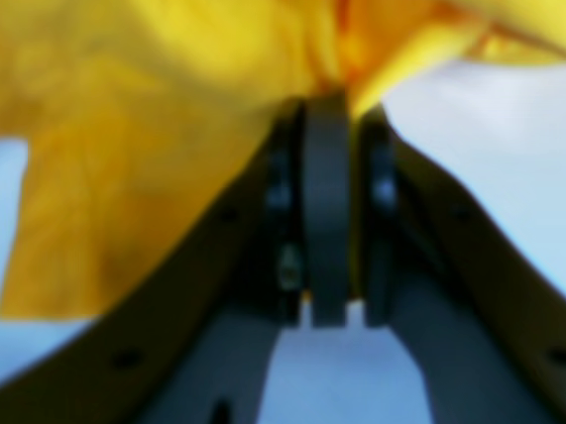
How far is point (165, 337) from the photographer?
2.58 inches

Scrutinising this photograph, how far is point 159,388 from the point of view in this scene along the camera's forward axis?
0.059 metres

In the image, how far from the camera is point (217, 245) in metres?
0.081

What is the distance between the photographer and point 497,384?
6.2 cm

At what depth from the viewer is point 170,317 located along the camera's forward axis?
0.068 meters

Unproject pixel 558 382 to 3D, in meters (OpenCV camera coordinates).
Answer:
(0.028, 0.017, 0.053)

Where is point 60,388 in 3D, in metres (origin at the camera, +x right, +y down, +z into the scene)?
(-0.022, 0.018, 0.059)

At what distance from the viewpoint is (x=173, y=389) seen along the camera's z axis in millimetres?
61

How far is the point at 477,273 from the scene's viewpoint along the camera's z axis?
0.070 m

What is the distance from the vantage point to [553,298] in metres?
0.065

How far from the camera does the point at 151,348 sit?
0.210 ft
